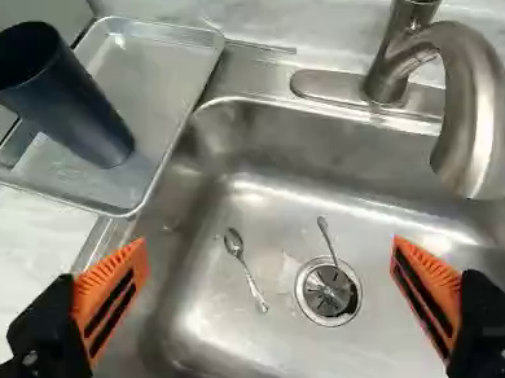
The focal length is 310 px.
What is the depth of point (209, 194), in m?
0.575
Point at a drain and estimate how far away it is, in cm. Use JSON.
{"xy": [329, 293], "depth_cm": 53.5}
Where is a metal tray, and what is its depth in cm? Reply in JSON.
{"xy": [180, 65], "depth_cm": 49.2}
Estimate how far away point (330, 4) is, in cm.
43.0
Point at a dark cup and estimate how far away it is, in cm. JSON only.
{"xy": [62, 101], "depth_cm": 30.1}
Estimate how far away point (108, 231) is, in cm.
38.0
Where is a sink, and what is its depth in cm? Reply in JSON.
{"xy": [210, 332], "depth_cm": 51.7}
